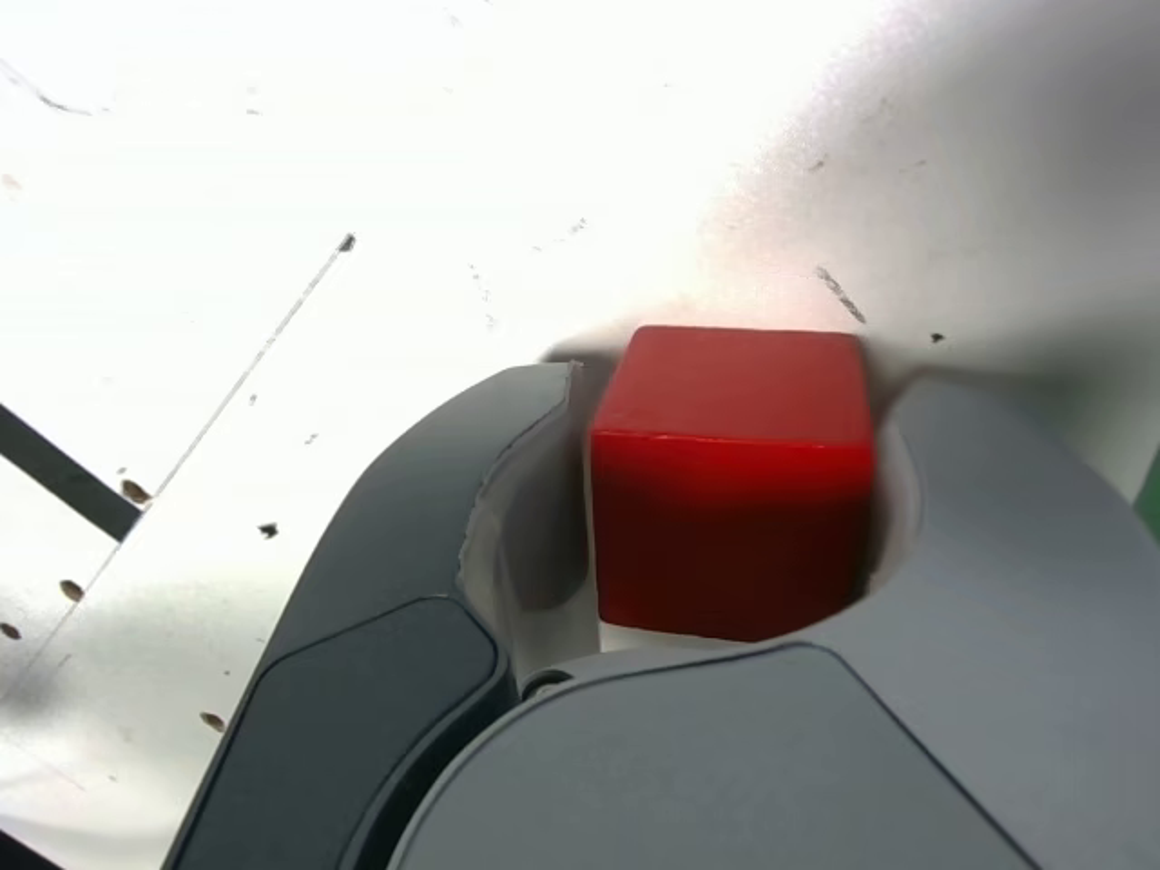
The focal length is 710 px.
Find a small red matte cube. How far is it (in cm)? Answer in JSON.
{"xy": [734, 434], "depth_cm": 10.0}
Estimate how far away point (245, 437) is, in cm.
17.7
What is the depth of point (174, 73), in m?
0.13
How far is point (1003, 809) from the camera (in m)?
0.05
